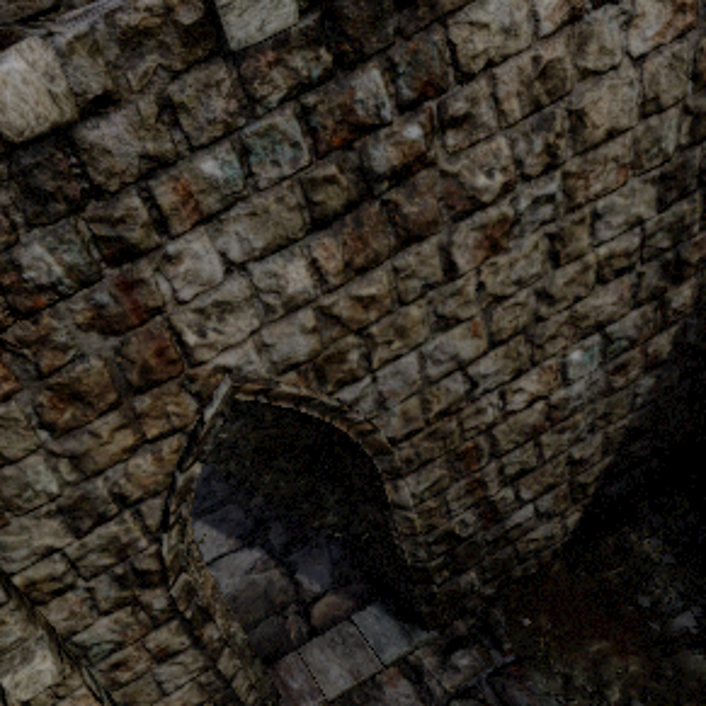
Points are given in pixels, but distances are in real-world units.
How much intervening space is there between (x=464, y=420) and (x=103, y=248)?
3442 mm

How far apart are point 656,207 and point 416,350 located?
217 cm

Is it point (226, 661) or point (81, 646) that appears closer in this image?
point (81, 646)

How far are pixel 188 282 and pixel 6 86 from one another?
4.91 ft

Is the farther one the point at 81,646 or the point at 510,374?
the point at 510,374

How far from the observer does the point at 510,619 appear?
26.2 feet

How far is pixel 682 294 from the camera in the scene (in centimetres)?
704

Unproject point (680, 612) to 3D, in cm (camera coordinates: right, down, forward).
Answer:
(305, 248, 759)

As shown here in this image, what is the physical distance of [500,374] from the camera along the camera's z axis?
6.48 meters

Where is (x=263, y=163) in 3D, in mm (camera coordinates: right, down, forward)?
(-546, -1093, 4589)

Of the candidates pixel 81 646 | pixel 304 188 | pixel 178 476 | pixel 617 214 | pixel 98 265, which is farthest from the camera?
pixel 617 214

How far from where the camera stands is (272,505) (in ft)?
32.8

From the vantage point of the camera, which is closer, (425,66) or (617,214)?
(425,66)

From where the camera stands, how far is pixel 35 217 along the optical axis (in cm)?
407

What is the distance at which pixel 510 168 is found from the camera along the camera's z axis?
5.42m

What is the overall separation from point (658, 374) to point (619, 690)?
2.90m

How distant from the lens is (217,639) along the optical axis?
6334 millimetres

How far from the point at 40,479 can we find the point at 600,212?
443 cm

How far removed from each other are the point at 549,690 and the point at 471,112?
17.5ft

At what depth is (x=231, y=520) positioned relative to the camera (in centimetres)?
994

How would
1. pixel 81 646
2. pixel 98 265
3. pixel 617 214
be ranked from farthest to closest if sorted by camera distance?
pixel 617 214 → pixel 81 646 → pixel 98 265

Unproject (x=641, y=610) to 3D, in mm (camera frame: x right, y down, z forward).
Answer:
(2743, 2509, 7709)

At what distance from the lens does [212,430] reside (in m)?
5.28
